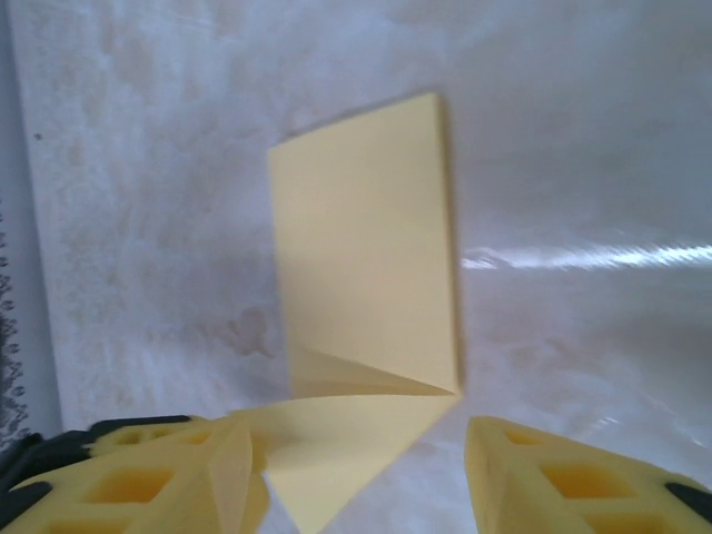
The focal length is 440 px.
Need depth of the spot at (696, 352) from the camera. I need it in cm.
I'd say 10.2cm.

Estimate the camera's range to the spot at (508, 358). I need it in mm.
135mm from the camera.

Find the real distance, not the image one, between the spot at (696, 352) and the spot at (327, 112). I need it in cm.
My estimate is 14.7cm.

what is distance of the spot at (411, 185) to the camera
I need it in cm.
Its depth is about 15.4cm.

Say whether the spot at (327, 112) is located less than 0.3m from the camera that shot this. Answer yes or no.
Yes

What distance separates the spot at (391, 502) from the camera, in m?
Roughly 0.175m from the viewpoint.

